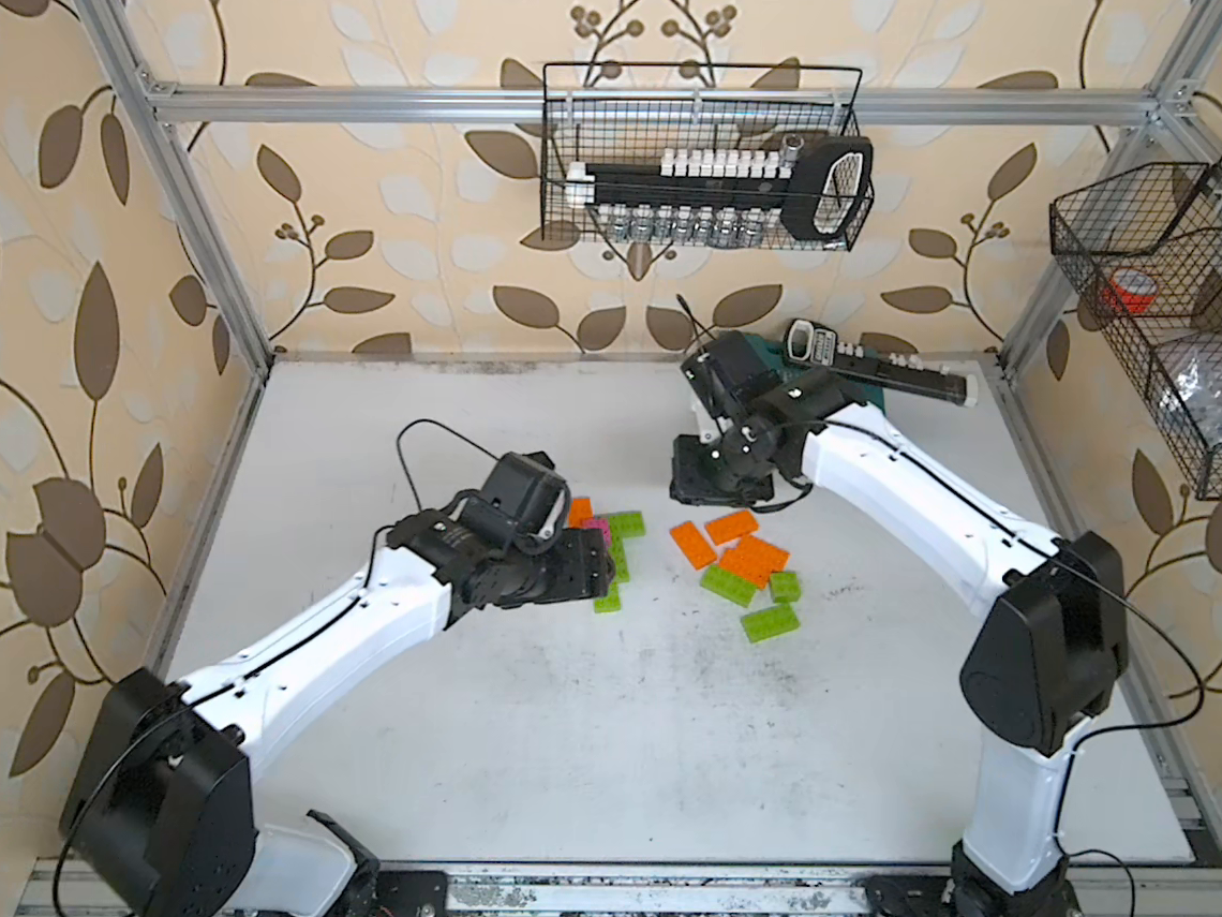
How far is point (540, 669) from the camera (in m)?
0.922
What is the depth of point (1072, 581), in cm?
52.5
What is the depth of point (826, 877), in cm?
78.4
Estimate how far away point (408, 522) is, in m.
0.603
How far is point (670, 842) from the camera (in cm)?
80.4
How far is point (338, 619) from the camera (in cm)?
51.0
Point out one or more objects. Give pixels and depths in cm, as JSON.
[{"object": "socket rail on case", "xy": [806, 342], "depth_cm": 116.1}]
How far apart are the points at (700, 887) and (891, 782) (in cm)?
23.4
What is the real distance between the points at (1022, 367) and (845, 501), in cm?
80.9
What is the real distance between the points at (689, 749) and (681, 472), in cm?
31.7
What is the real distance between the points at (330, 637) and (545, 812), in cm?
43.6
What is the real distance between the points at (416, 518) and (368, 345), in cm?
71.0
